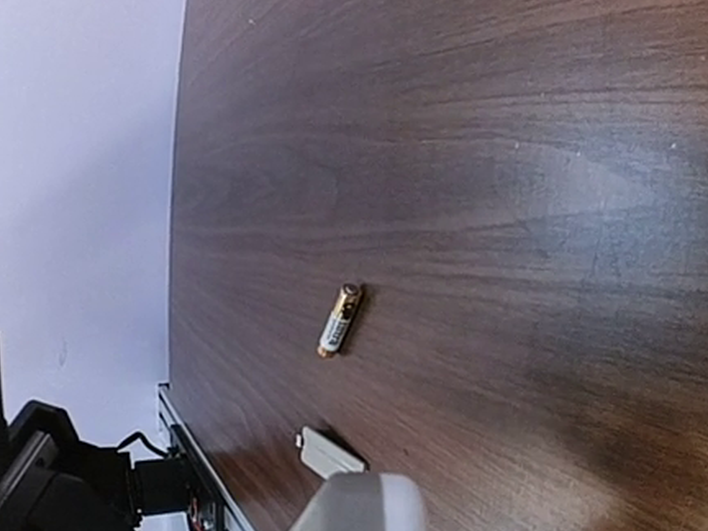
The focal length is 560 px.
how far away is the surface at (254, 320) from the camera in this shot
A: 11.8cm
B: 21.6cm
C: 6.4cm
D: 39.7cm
D
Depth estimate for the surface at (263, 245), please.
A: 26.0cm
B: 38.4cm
B
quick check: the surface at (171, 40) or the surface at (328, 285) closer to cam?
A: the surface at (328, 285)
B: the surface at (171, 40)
A
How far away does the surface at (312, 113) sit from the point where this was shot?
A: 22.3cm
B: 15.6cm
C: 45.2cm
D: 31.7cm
D
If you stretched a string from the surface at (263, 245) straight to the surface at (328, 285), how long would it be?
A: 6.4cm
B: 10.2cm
B
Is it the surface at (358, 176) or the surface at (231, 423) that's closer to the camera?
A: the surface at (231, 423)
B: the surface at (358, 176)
B
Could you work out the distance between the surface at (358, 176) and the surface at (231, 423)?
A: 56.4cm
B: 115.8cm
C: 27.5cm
C
